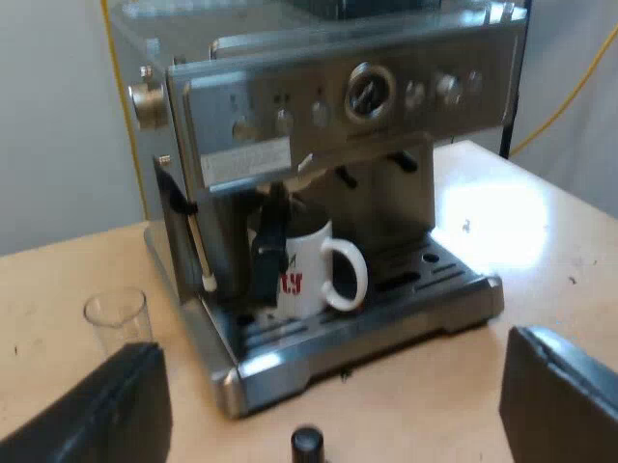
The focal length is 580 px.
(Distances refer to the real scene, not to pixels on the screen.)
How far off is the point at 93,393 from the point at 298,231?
43.5 cm

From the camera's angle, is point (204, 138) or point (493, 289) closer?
point (204, 138)

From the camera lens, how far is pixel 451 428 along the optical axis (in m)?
0.52

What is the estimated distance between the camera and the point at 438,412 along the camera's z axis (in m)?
0.54

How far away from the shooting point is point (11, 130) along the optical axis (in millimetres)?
1121

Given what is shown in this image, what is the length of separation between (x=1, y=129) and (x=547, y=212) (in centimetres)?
97.6

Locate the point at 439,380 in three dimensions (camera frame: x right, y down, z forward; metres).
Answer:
(0.119, 0.130, 0.570)

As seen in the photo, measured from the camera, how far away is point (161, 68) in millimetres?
381

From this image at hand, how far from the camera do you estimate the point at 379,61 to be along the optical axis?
444 millimetres

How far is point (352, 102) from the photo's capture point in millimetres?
450

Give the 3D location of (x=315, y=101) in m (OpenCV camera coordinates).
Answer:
(-0.001, -0.107, 0.434)

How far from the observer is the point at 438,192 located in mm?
893

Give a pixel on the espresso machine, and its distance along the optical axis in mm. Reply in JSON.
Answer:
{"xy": [338, 116], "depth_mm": 449}

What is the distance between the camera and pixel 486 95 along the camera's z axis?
50.7 cm

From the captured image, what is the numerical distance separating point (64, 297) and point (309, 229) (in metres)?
0.34

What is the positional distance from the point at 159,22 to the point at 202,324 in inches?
10.85

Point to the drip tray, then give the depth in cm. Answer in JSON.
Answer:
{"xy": [406, 301], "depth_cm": 58.5}

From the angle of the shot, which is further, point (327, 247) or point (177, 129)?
point (327, 247)

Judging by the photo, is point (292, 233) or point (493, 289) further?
point (493, 289)
